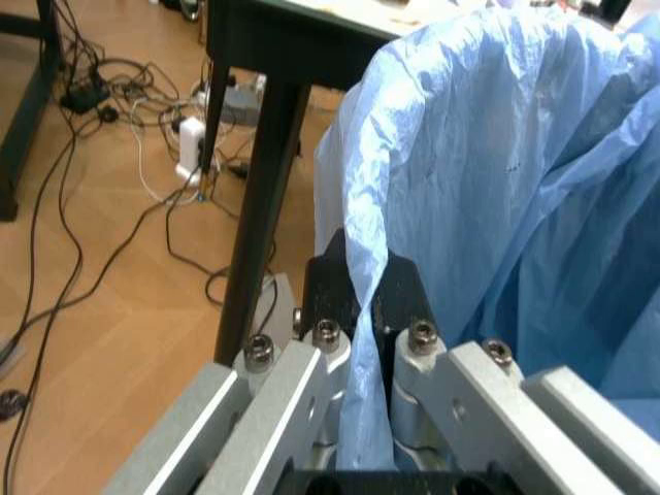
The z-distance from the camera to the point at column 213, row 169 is 51.6 inches.
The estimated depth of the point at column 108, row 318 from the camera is 33.9 inches.
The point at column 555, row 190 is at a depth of 6.5 inches.
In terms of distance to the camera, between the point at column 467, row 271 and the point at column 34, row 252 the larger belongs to the point at column 34, row 252.
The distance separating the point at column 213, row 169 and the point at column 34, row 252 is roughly 23.4 inches.
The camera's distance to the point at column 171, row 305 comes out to 36.9 inches.
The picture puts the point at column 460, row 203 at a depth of 6.8 inches.
